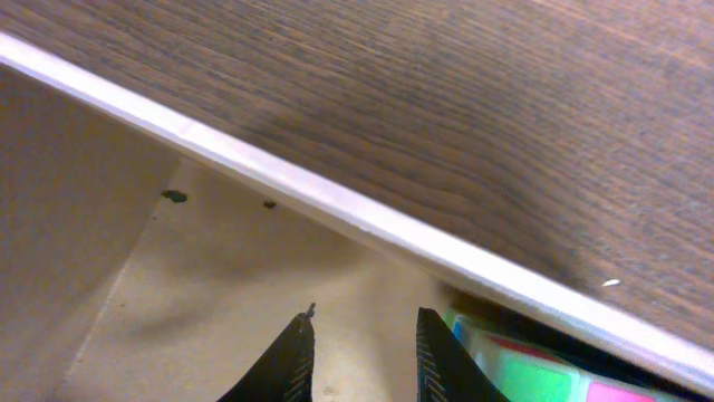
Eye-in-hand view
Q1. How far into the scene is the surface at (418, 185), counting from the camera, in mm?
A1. The camera sees the surface at (418, 185) at a depth of 145 millimetres.

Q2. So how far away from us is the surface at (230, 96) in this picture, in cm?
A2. The distance between the lens and the surface at (230, 96) is 15.1 centimetres.

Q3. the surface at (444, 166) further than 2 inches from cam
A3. yes

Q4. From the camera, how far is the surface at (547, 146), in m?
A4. From the lens, the surface at (547, 146) is about 0.147 metres away.

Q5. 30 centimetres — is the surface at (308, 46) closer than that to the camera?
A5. yes

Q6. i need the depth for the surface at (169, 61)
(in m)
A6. Seen from the camera, the surface at (169, 61) lies at a depth of 0.156 metres.

